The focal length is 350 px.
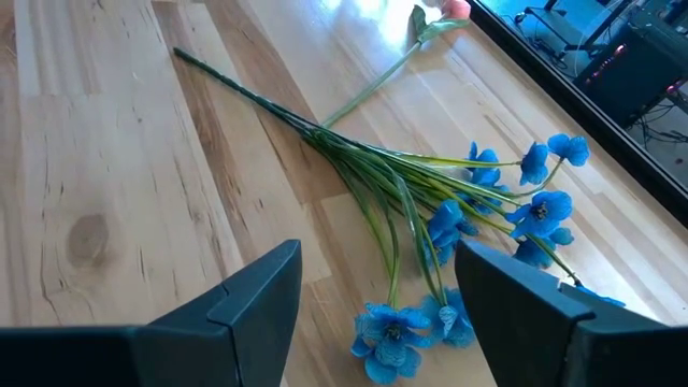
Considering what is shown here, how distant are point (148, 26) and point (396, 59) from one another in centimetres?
22.8

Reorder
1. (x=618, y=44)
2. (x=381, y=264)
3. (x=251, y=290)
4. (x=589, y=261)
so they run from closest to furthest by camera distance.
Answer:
(x=251, y=290), (x=381, y=264), (x=589, y=261), (x=618, y=44)

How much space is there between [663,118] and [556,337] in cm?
344.3

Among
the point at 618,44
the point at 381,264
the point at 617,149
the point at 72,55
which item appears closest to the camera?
the point at 381,264

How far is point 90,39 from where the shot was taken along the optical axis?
0.815ft

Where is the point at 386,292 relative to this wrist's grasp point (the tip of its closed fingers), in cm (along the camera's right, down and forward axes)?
(1.0, 3.9, 9.5)

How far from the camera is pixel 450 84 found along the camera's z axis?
372 mm

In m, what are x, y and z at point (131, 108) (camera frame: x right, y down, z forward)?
(-0.142, -0.056, 0.223)

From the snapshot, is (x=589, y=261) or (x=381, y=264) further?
(x=589, y=261)

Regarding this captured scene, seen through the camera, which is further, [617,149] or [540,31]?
[540,31]

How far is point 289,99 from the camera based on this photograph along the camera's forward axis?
276 millimetres

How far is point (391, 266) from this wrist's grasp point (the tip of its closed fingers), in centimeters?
10.6

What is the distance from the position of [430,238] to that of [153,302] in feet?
0.491

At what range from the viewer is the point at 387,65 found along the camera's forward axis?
13.97 inches

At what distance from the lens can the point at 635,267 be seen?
29.0 cm

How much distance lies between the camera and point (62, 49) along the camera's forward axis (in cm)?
23.4

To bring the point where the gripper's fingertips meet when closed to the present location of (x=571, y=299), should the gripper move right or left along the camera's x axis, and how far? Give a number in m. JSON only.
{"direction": "right", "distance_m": 0.032}

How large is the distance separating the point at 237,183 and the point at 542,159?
0.217 meters

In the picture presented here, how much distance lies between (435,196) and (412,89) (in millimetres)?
142

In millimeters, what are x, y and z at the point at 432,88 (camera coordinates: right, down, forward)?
(82, -108, 354)

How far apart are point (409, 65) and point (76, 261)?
0.328 m

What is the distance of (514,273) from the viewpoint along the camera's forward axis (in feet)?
0.258

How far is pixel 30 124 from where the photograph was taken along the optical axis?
0.195 m

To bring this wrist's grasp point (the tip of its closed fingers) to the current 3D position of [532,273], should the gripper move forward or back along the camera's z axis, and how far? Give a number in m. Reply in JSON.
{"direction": "back", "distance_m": 0.030}

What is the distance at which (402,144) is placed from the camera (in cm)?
28.7

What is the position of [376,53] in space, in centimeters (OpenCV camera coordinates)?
(2.6, -14.7, 36.2)

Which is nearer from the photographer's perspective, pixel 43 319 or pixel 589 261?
pixel 43 319
